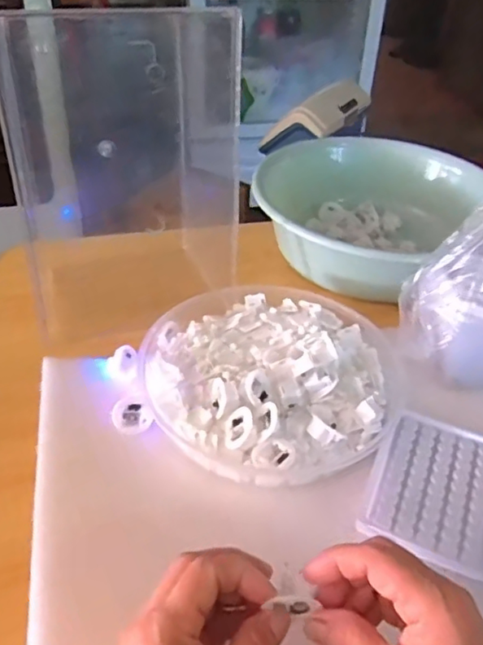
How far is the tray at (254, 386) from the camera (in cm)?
52.6
